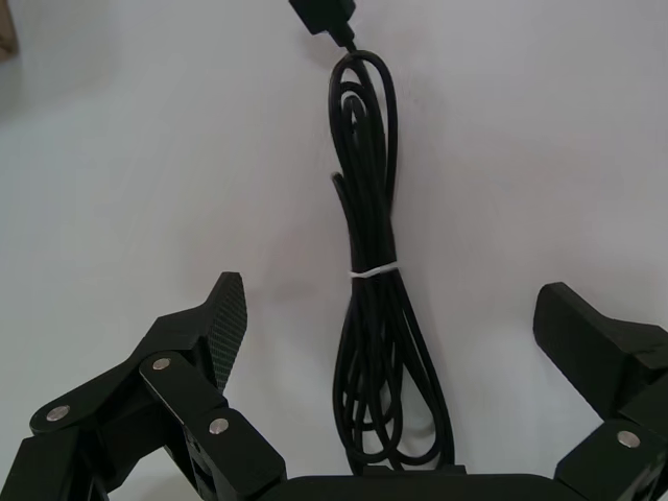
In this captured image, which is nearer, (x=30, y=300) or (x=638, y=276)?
(x=638, y=276)

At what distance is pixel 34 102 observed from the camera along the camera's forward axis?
0.641 feet

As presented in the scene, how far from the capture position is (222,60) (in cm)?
17.1

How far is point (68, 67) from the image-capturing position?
0.19 metres

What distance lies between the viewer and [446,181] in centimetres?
15.3

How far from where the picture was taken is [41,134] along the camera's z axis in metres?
0.20

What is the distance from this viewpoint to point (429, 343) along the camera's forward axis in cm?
16.0

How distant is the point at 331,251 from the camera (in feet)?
0.55

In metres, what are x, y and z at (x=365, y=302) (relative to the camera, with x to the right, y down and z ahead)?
(0.011, 0.017, 0.153)

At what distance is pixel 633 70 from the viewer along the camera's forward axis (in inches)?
5.34

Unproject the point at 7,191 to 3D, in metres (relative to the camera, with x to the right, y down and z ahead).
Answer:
(-0.141, -0.026, 0.203)

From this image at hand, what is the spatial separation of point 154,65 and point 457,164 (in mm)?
121

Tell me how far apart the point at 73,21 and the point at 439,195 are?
16.2cm

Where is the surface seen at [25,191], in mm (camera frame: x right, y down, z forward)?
(-132, -25, 200)

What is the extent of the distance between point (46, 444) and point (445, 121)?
13.8cm

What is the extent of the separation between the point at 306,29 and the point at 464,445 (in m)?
0.16

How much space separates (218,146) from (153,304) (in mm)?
69

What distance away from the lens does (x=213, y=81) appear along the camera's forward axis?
17.2 centimetres

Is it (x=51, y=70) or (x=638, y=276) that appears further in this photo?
(x=51, y=70)

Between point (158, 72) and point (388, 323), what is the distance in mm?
129
